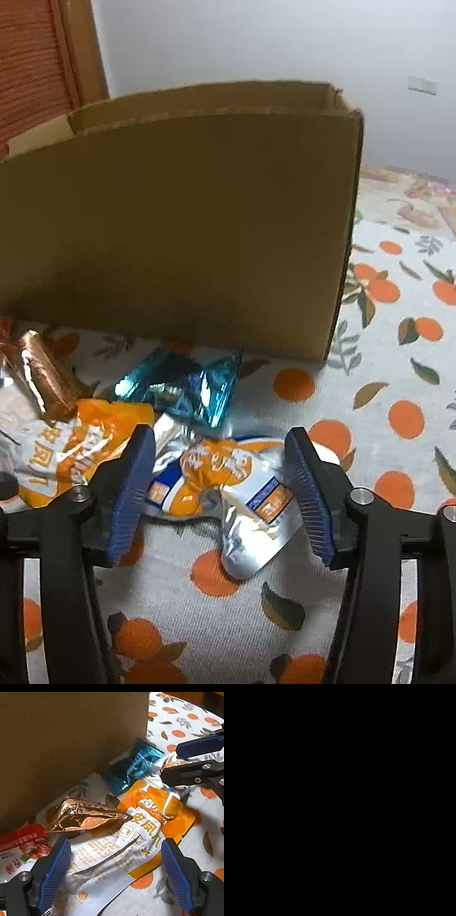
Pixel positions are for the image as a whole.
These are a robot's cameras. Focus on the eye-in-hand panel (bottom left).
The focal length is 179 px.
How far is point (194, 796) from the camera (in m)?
0.173
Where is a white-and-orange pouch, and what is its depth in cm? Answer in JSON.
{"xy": [115, 851], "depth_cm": 12.3}
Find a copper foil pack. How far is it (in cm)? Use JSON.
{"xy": [84, 815], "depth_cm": 13.1}
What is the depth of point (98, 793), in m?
0.181
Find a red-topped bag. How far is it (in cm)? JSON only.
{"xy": [19, 843], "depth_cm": 13.0}
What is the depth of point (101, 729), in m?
0.165
